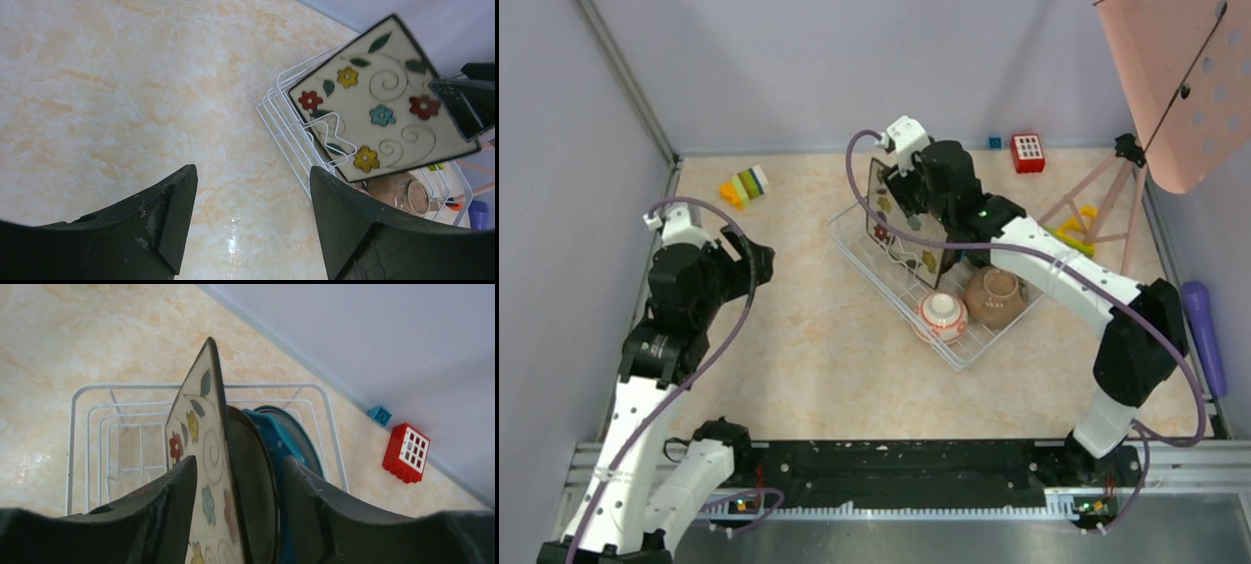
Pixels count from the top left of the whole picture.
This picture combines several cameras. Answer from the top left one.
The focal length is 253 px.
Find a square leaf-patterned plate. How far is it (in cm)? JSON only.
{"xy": [379, 110], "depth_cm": 39.4}
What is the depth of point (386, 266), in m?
0.06
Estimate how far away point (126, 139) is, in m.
0.36
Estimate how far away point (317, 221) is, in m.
0.13
